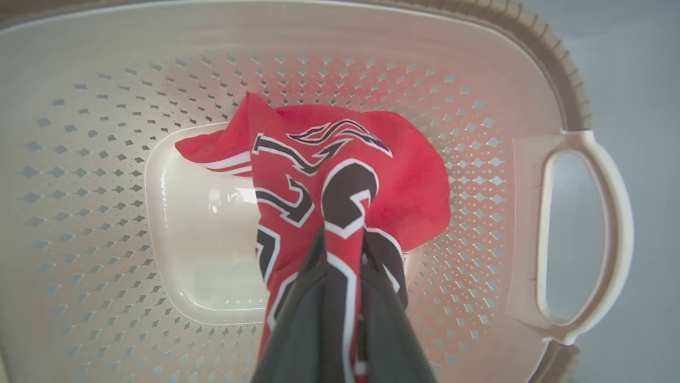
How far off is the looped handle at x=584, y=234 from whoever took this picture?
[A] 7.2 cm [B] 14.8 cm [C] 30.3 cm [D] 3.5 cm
C
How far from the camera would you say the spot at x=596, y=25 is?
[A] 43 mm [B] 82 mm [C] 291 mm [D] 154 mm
C
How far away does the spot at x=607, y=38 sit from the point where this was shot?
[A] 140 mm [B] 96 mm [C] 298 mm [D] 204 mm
C
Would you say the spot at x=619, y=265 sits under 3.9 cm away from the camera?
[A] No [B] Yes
A
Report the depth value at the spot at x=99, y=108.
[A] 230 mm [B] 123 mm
B
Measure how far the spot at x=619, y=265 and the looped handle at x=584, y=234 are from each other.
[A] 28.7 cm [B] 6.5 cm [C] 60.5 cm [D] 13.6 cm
A
